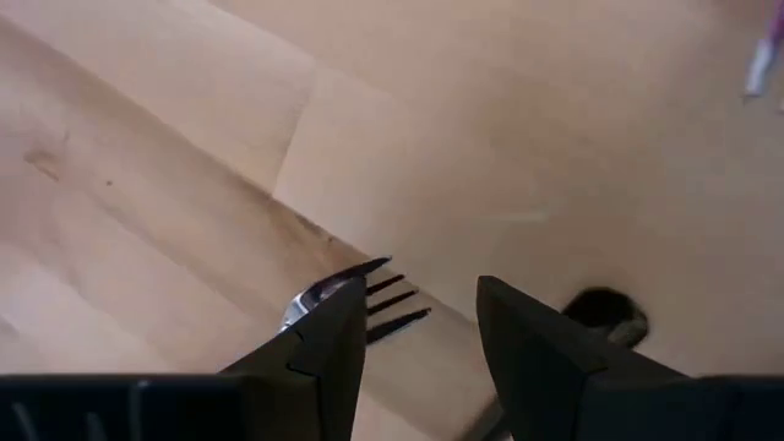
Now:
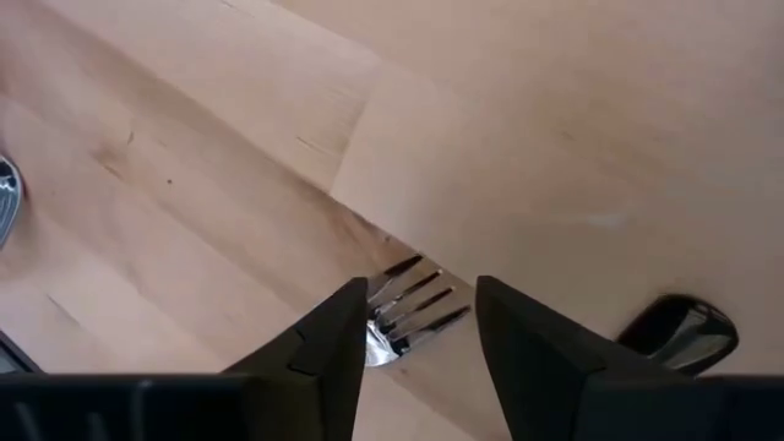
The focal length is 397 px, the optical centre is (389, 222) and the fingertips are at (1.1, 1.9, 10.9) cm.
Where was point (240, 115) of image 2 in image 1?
[179, 115]
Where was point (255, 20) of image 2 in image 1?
[190, 18]
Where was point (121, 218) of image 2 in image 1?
[60, 221]
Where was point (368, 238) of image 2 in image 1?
[311, 239]
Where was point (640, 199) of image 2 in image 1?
[563, 199]
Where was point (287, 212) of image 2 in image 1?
[230, 214]
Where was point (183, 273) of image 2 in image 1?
[129, 278]
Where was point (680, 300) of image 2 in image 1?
[602, 293]
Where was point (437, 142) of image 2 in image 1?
[377, 145]
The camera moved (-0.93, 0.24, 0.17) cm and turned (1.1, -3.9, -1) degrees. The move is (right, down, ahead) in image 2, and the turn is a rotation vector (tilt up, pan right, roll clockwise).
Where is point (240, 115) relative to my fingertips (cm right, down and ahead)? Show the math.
In image 1: (179, 115)
Lens distortion: small
Without the rotation = (179, 115) rotated by (-1.1, 3.9, 1) degrees = (215, 123)
Disparity in x = 215 - 240 = -25 px
Pixels from centre = 215 - 389 = -174 px
Depth = (focal length × move right - pixels from centre × move ahead) / disparity = (397 × (-0.93) - (-174) × 0.17) / (-25) = (-369.21 - (-29.58)) / (-25) = -339.63 / (-25) = 13.6 cm
Right of the camera = (x - centre x) × depth / focal length = (240 - 389) × 13.6 / 397 = -5.1 cm
Down from the camera = (y - centre y) × depth / focal length = (115 - 222) × 13.6 / 397 = -3.7 cm
Offset = (right, down, depth) - fingertips = (-5.1, -3.7, 13.6) - (1.1, 1.9, 10.9) = (-6.2, -5.6, 2.7) cm
Between the fingers? no
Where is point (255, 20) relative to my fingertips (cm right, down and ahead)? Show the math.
In image 1: (190, 18)
Lens distortion: small
Without the rotation = (190, 18) rotated by (-1.1, 3.9, 1) degrees = (228, 30)
Disparity in x = 228 - 255 = -27 px
Pixels from centre = 228 - 389 = -161 px
Depth = (focal length × move right - pixels from centre × move ahead) / disparity = (397 × (-0.93) - (-161) × 0.17) / (-27) = (-369.21 - (-27.37)) / (-27) = -341.84 / (-27) = 12.7 cm
Right of the camera = (x - centre x) × depth / focal length = (255 - 389) × 12.7 / 397 = -4.3 cm
Down from the camera = (y - centre y) × depth / focal length = (20 - 222) × 12.7 / 397 = -6.5 cm
Offset = (right, down, depth) - fingertips = (-4.3, -6.5, 12.7) - (1.1, 1.9, 10.9) = (-5.4, -8.4, 1.8) cm
Between the fingers? no
